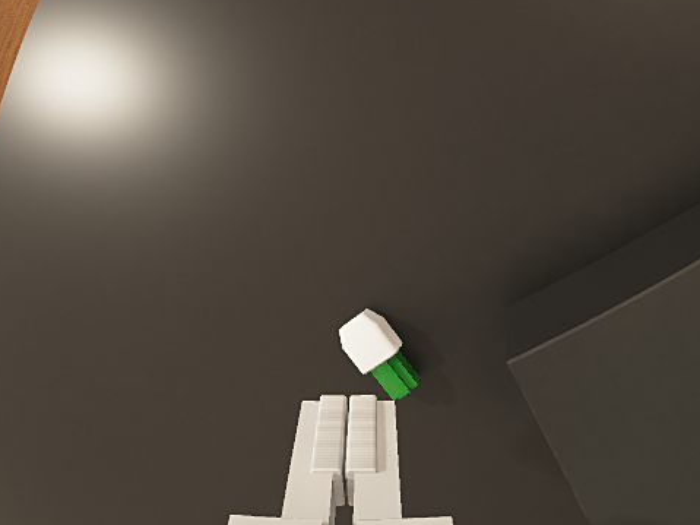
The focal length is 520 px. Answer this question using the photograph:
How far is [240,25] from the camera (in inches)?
7.62

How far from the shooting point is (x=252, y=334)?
0.213 metres

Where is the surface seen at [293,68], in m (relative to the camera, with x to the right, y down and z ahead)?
(-0.023, -0.074, 0.190)

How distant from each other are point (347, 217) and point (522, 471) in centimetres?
12.2

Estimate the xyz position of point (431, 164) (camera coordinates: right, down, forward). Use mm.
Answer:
(29, -35, 182)

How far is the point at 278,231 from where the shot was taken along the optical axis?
0.202 meters

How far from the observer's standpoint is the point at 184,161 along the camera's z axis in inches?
8.24

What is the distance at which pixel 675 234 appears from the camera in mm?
141

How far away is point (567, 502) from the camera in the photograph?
0.187 metres

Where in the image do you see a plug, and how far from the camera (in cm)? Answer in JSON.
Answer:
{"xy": [379, 353], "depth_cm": 18.5}

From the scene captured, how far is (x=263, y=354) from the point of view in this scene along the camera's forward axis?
21.3cm

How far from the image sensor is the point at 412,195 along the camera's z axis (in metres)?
0.185

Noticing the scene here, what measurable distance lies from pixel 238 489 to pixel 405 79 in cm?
19.4
